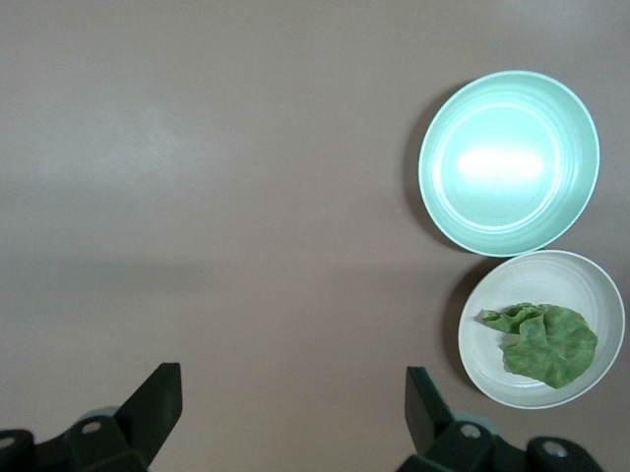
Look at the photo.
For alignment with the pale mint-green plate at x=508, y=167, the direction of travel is right.
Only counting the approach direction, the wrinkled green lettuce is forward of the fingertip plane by 288 mm.
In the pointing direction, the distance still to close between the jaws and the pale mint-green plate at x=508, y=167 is 281 mm.
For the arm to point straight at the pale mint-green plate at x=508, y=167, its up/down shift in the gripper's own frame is 121 mm up.
